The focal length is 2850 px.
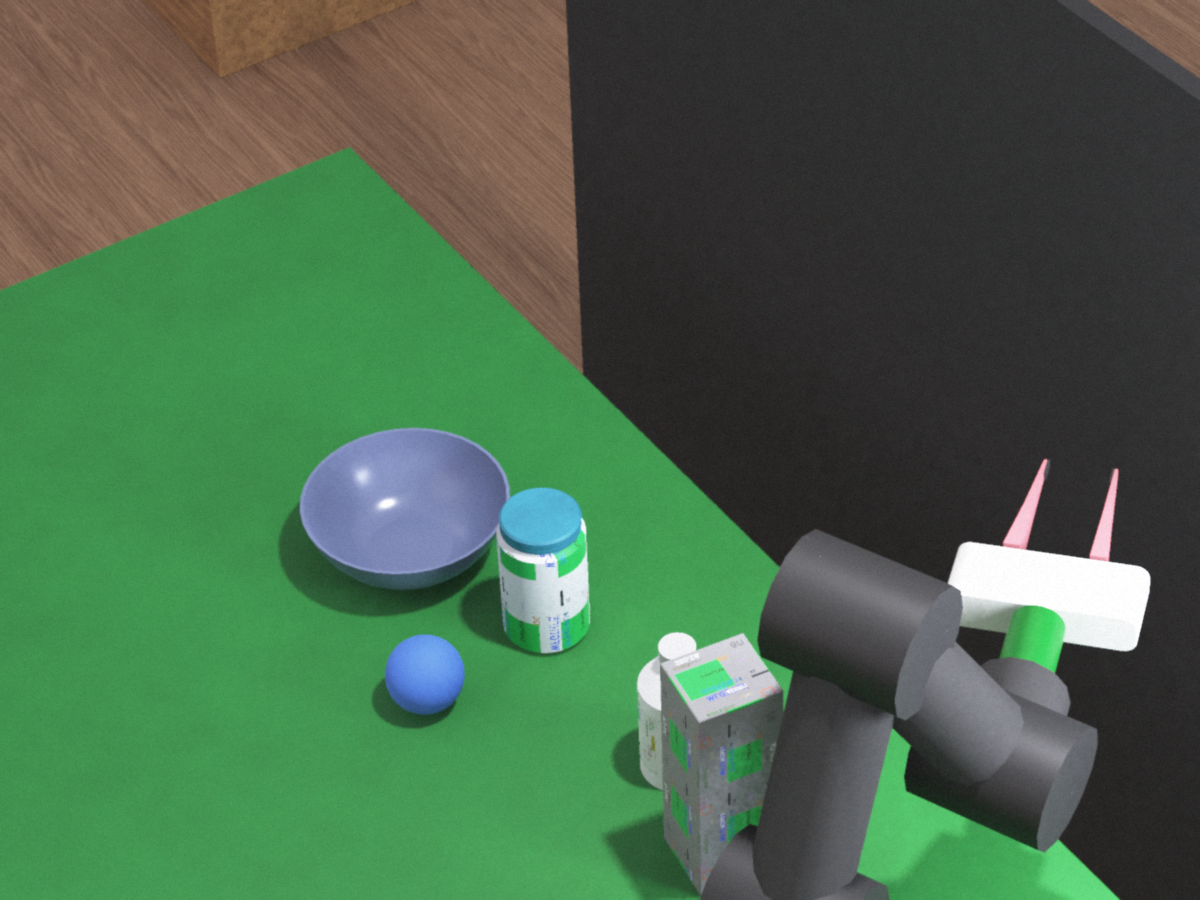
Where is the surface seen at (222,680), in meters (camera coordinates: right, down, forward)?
(-0.323, 0.197, 2.437)

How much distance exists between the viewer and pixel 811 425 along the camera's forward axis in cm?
297.6

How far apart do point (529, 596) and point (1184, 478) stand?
0.569 meters

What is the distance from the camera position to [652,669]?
2.275 m

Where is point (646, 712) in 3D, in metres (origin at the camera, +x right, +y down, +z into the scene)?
(0.037, 0.211, 2.282)

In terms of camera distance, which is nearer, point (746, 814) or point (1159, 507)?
point (746, 814)

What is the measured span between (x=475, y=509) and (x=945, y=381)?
481mm

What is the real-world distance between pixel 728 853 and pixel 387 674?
1.360 ft

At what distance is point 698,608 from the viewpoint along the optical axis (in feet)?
8.144

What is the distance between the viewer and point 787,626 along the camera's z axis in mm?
1968

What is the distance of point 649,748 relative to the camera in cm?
230.8

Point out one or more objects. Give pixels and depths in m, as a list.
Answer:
- ball (424,674): 2.356 m
- bowl (404,507): 2.577 m

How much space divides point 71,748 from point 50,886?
0.479 feet

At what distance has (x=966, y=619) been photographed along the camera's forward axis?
2234mm

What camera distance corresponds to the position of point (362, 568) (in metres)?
2.441

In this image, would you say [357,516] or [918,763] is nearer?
[918,763]

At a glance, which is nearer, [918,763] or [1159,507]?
[918,763]

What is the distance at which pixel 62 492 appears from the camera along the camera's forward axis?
8.580 ft
